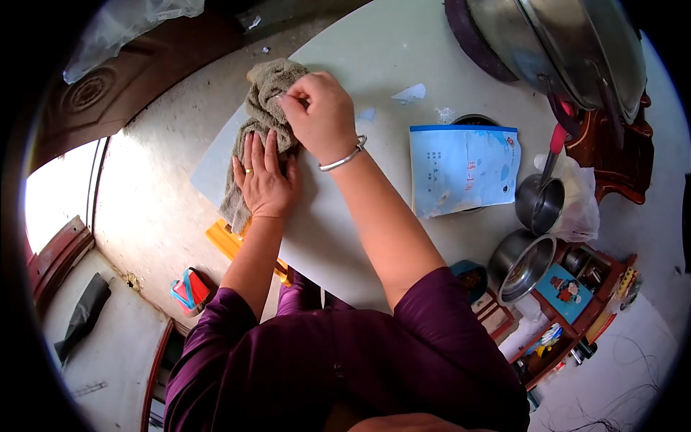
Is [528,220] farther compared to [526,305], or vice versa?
[526,305]

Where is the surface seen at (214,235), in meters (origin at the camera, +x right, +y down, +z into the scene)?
(-0.547, 0.047, 0.685)

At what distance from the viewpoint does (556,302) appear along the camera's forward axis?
1388 millimetres

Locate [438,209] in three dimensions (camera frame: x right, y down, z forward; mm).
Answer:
(143, -26, 406)

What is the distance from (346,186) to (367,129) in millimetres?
150

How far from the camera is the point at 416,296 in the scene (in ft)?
0.857

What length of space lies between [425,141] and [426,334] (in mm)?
298

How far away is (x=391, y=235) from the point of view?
0.259 meters

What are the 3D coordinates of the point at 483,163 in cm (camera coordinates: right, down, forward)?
(22.9, -11.5, 36.8)

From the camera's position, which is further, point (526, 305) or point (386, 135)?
point (526, 305)

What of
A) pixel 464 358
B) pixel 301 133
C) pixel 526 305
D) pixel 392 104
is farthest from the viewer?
pixel 526 305

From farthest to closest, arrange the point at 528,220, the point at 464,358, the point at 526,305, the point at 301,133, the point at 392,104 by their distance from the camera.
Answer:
the point at 526,305 → the point at 528,220 → the point at 392,104 → the point at 301,133 → the point at 464,358

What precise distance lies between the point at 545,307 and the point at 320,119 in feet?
8.147

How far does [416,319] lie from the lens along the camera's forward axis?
9.52 inches

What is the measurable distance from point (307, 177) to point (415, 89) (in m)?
0.247

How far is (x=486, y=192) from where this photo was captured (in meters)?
0.407

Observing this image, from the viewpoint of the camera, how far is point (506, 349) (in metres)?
1.853

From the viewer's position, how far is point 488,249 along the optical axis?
545 mm

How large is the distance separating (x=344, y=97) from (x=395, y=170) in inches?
7.35

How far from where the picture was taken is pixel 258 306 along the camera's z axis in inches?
11.49

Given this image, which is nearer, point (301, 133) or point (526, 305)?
point (301, 133)

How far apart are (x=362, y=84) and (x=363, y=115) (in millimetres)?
54

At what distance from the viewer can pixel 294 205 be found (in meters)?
0.367
